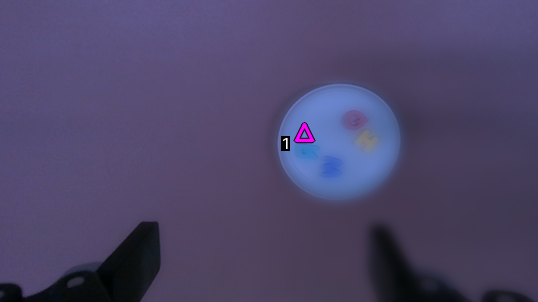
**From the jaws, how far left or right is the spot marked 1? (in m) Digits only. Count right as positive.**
0.038

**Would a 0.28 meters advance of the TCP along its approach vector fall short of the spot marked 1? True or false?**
True.

